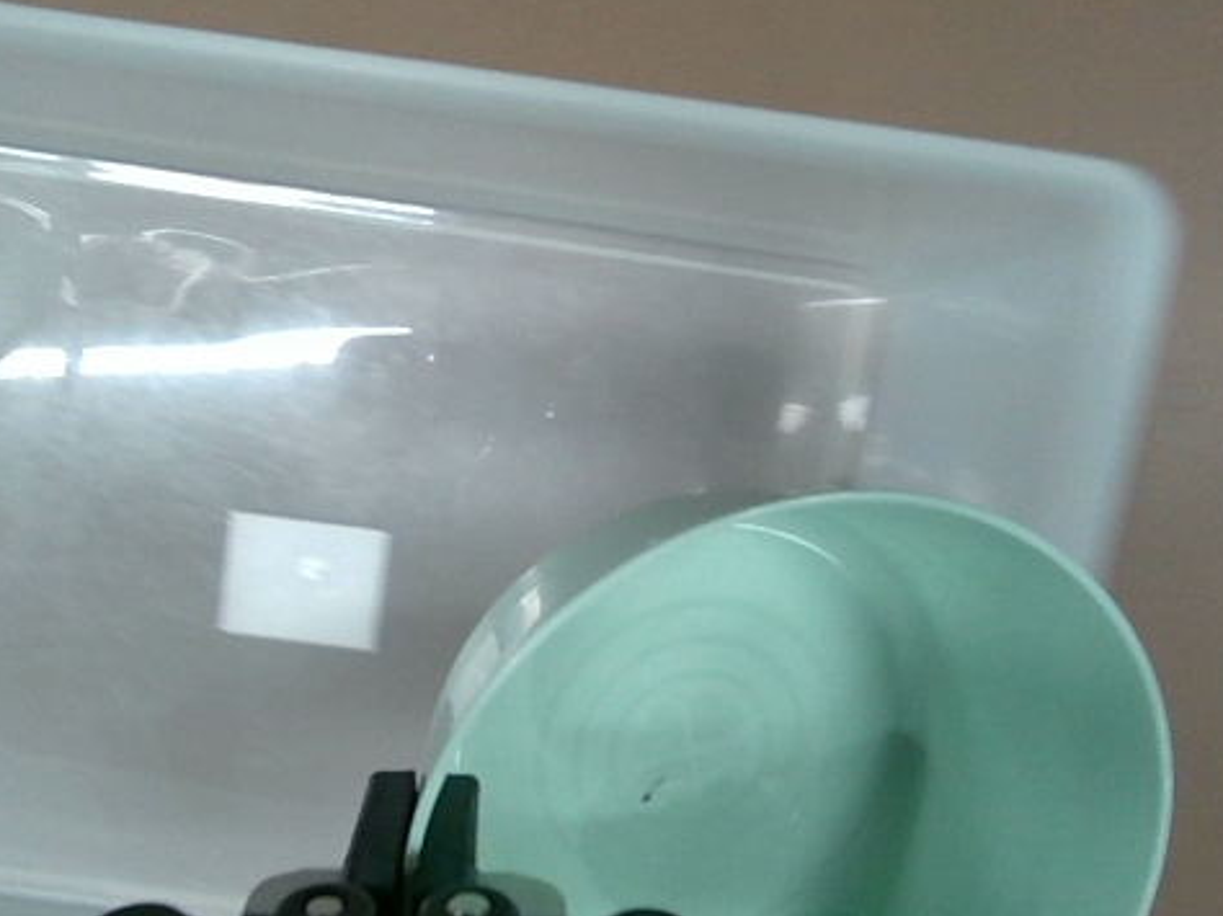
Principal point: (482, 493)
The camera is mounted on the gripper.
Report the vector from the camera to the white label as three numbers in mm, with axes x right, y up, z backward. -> (-52, -26, -292)
